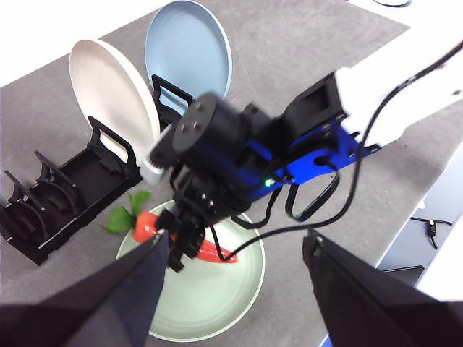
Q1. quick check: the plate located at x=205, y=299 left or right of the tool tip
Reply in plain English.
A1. left

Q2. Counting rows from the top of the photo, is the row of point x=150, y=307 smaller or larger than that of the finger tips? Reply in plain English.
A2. The row number is larger for point x=150, y=307.

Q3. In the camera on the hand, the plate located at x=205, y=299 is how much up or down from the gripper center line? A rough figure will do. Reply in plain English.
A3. Shift 23 centimetres down to line up.

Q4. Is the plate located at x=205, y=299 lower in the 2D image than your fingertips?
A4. Yes.

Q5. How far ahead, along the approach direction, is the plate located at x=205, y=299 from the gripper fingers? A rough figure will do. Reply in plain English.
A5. Still 23 centimetres.

